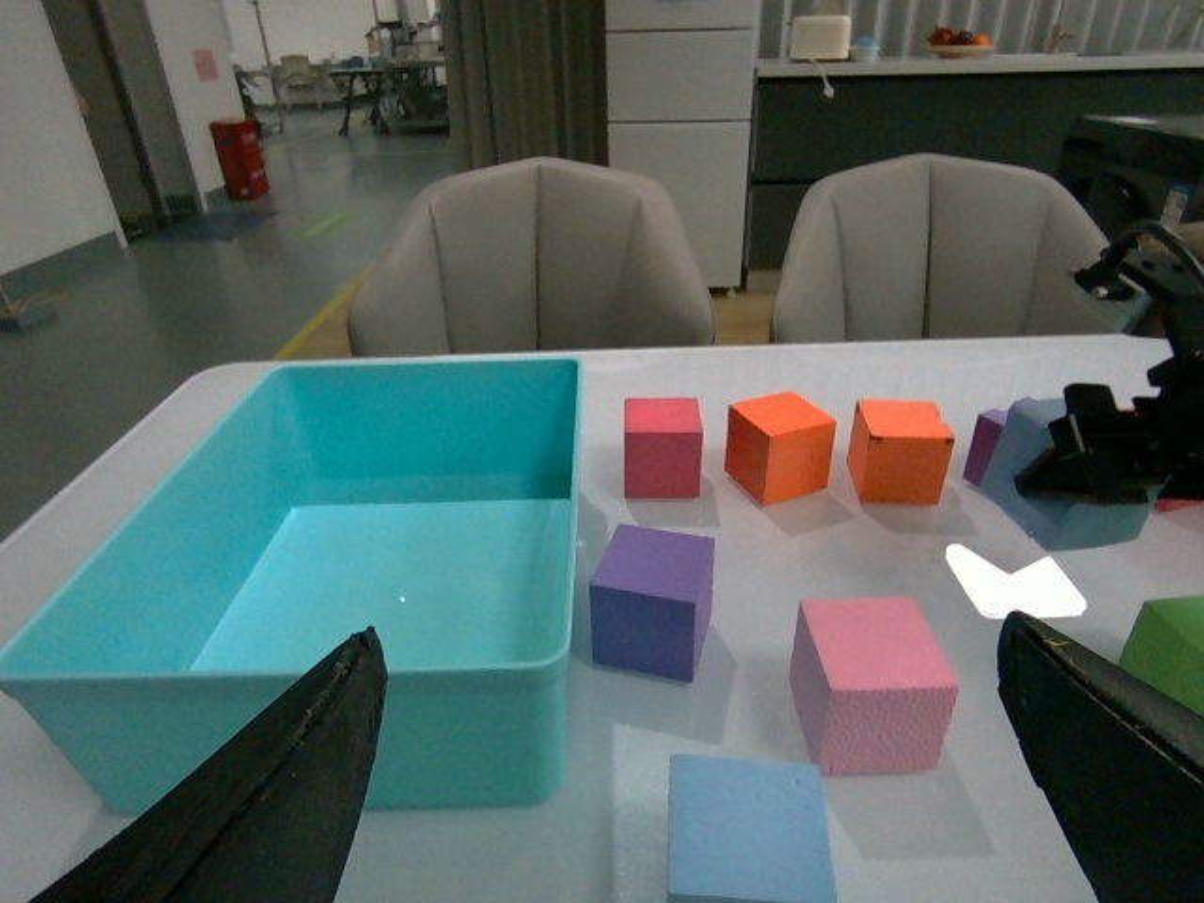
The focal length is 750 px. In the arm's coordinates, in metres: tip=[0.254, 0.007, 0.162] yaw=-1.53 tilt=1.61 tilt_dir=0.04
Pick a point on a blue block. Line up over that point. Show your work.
Blue block: pixel (745, 819)
Going straight down, the gripper lands: below the picture
Error right in the picture ≈ 0.050 m
Error up in the picture ≈ 0.108 m
Picture right, in the arm's axes = (cos(yaw), sin(yaw)) = (cos(-1.53), sin(-1.53)) = (0.041, -0.999)
Picture up, in the arm's axes = (-sin(yaw), cos(yaw)) = (0.999, 0.041)
Move = error right × picture right + error up × picture up = 0.050 × (0.041, -0.999) + 0.108 × (0.999, 0.041) = (0.110, -0.046) m
Target = tip + move = (0.254, 0.007) + (0.110, -0.046) = (0.364, -0.039) m
Distance to move = √(0.110² + (-0.046)²) = 0.119 m
Lined up before moving (within 0.02 m)? 0.119 ≥ 0.02, so no
